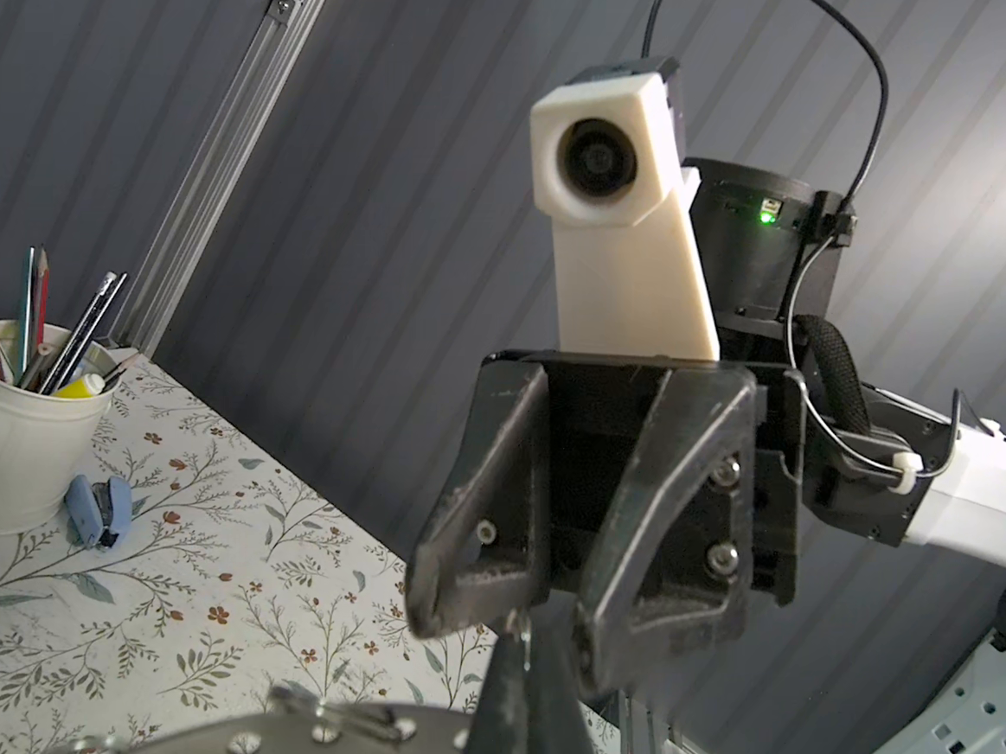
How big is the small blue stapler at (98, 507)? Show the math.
Physical size ~ 5.1 cm
Opposite edges: (97, 545), (99, 482)
Apparent size = sqrt((99 - 97)**2 + (545 - 482)**2) = 63 px
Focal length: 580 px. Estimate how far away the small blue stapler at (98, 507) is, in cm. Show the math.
Distance from the camera = focal length * physical size / apparent size = 580 * 5.1 / 63 = 47.0 cm
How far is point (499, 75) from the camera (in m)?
0.653
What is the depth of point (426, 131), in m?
0.672
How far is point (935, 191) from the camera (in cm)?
59.7
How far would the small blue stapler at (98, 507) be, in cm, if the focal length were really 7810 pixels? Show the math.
Distance from the camera = focal length * physical size / apparent size = 7810 * 5.1 / 63 = 632.2 cm
